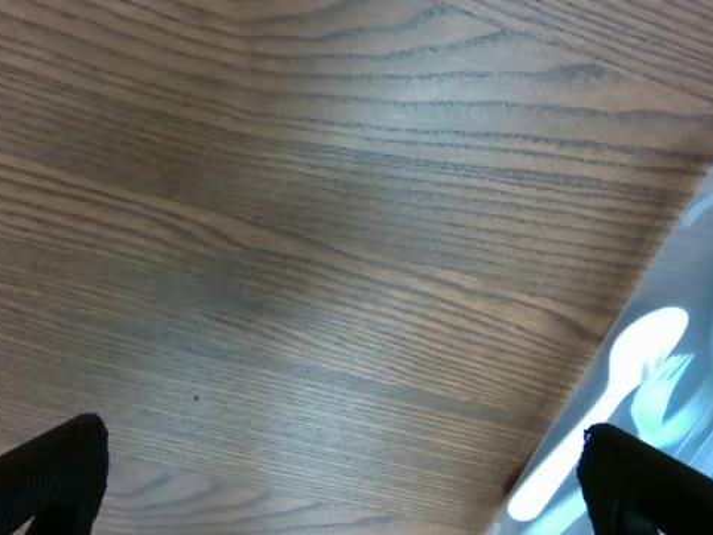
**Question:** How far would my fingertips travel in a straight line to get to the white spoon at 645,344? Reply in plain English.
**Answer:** Distance from the claw tips to the white spoon at 645,344 is estimated at 0.242m.

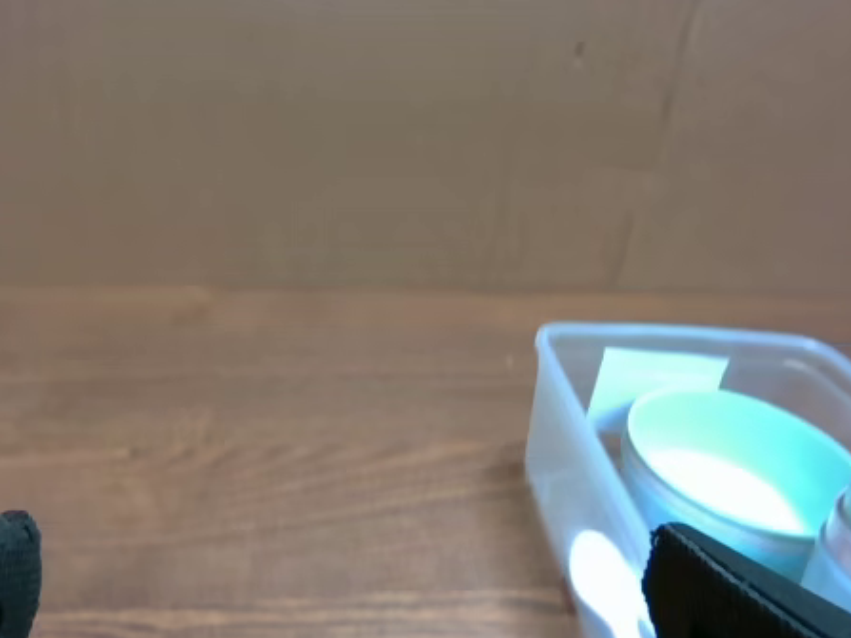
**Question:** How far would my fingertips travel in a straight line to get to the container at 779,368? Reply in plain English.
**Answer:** Distance from the claw tips to the container at 779,368 is estimated at 0.394m.

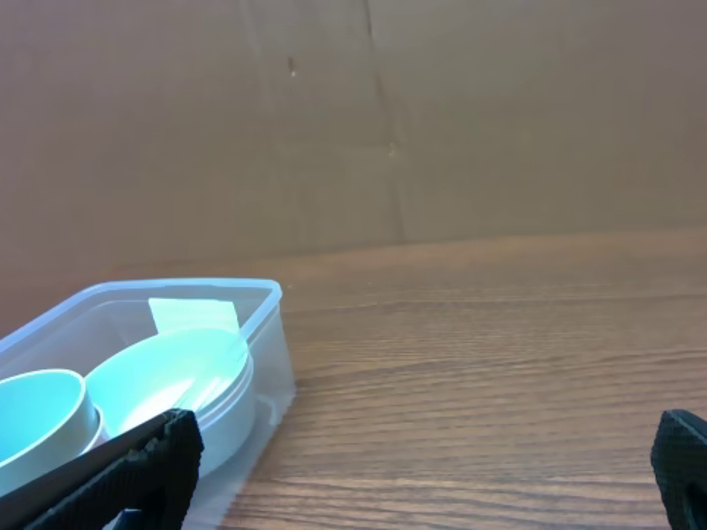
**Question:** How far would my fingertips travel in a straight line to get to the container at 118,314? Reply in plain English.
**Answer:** Distance from the claw tips to the container at 118,314 is estimated at 0.394m.

